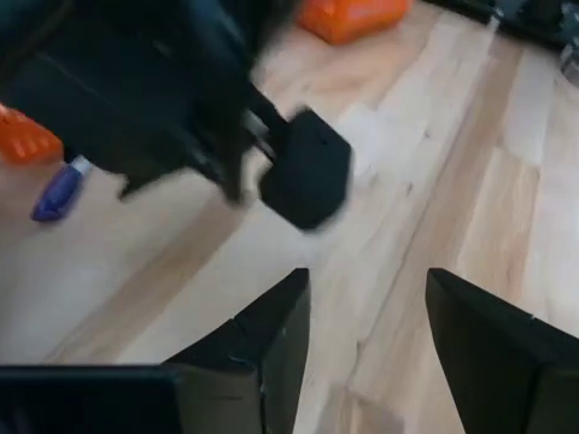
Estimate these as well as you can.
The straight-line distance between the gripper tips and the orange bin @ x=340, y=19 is 366 mm.
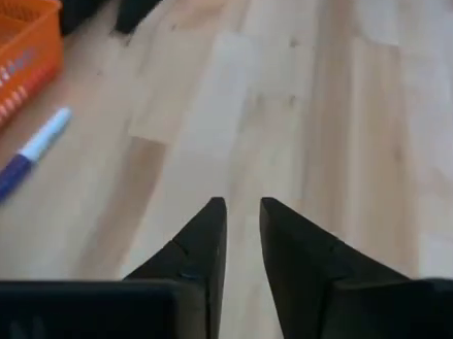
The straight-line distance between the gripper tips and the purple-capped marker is 183 mm.
